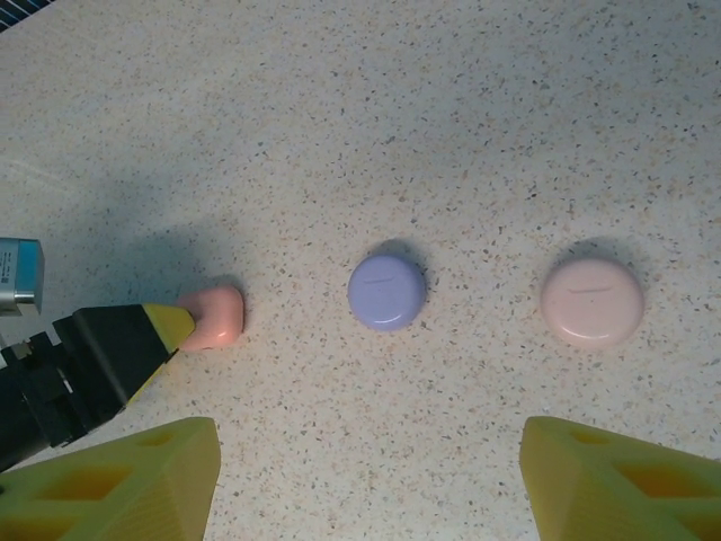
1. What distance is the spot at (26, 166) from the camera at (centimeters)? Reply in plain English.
That's 46.2 cm.
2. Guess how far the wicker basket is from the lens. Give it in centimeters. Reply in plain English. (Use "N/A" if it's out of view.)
N/A
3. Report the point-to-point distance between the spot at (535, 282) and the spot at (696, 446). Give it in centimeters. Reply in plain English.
Somewhere around 11.1 cm.
